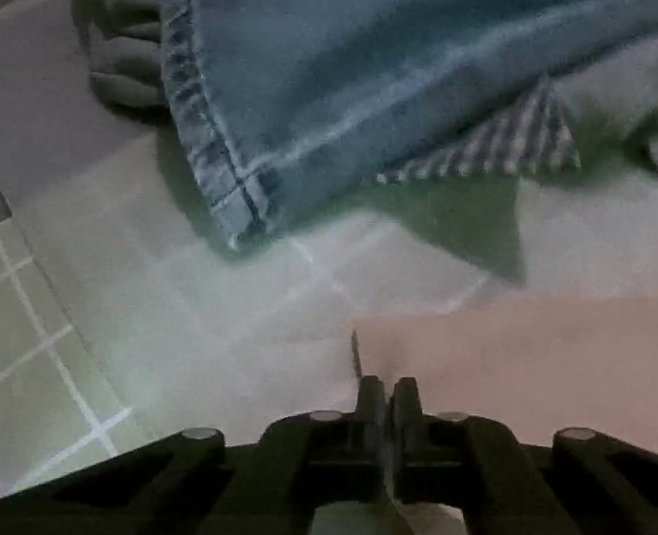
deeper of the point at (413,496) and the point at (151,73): The point at (151,73)
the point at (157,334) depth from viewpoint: 0.186 m
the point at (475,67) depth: 0.203 m
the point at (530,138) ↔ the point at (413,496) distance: 0.130 m
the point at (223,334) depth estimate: 0.187 m
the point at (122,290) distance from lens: 0.194 m
